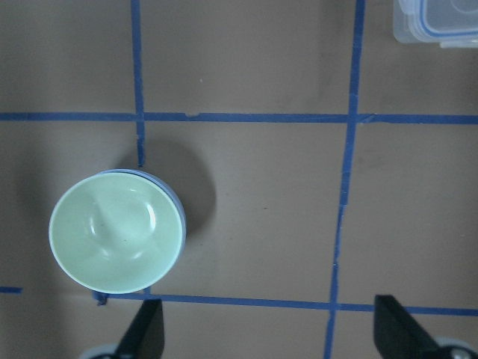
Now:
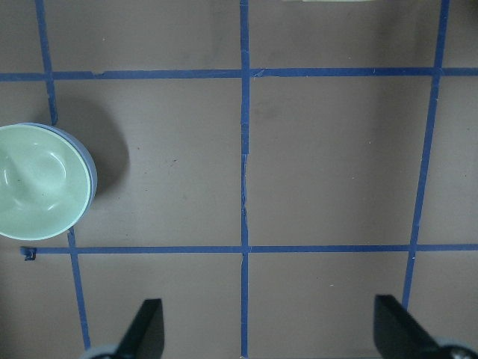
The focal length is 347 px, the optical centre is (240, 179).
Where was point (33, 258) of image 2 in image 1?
[104, 303]
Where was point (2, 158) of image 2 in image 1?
[87, 201]
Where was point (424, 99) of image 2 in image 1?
out of view
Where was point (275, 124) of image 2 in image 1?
[380, 174]
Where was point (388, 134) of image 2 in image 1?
out of view
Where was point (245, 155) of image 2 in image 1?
[343, 206]
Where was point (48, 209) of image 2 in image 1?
[131, 257]
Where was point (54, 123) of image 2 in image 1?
[140, 165]
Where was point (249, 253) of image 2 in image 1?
[338, 311]
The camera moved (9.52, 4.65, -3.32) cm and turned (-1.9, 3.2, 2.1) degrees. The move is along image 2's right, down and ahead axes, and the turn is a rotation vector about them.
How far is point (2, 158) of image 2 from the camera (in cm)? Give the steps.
In image 1: (87, 201)
Lens distortion: small
Corrected for the turn = (87, 201) rotated by (1.9, -3.2, -2.1) degrees = (64, 196)
Parallax in x = 64 − 2 = 62 px
Pixels from centre = 64 − 240 = -176 px
Depth = (focal length × move right − pixels from centre × move ahead) / parallax = (347 × 9.52 − (-176) × (-3.32)) / 62 = (3303.44 − 584.32) / 62 = 2719.12 / 62 = 43.9 cm
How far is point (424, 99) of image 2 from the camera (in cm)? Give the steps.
In image 1: out of view, so can't triangulate
Depth by eye ≈ 44.1 cm
